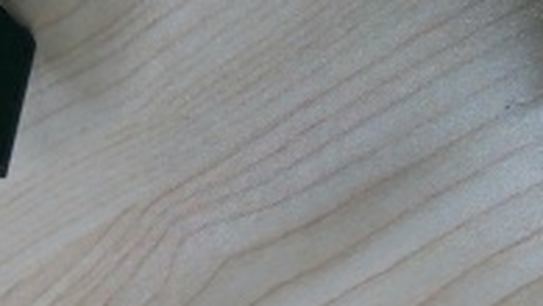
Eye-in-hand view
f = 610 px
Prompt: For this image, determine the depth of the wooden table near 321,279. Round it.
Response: 5 in

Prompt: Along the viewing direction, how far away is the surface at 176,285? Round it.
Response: 5 in

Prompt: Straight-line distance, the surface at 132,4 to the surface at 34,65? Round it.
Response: 1 in

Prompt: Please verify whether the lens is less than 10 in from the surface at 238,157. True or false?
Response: true

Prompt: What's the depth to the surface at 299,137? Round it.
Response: 5 in

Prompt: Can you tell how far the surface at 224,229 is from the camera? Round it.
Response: 5 in

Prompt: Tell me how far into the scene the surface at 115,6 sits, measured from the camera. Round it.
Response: 4 in

